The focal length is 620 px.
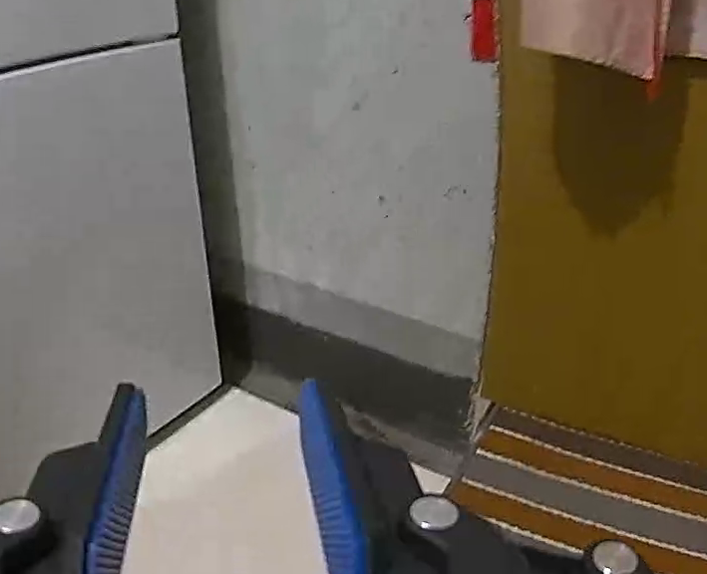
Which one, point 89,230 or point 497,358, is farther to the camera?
point 497,358

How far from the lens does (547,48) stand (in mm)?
508

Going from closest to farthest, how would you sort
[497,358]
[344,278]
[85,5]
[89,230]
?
[85,5] → [89,230] → [497,358] → [344,278]

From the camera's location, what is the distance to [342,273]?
92.6cm

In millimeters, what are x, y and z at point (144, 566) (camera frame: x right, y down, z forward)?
(-254, 368, 706)

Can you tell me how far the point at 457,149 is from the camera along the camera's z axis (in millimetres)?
752

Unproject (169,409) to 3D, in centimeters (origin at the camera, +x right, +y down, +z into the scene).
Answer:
(-28.7, 19.7, 93.3)

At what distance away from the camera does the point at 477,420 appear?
2.969ft

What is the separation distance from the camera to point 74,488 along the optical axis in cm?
8.1

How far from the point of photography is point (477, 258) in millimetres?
800

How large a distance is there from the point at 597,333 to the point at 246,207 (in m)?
0.57

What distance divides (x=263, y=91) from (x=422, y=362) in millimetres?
462

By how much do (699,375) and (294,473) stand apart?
22.80 inches

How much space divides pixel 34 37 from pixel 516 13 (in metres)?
0.54

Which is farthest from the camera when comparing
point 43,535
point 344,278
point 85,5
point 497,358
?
point 344,278

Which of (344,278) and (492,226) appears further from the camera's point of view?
(344,278)

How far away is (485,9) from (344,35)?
0.20 metres

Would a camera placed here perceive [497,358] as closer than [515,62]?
No

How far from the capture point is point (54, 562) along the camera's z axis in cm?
6.7

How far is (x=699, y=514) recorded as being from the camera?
72.9 centimetres

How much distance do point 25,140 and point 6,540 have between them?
662mm

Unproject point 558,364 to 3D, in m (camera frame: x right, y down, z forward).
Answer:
(0.273, 0.101, 0.775)

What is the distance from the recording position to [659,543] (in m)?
0.71
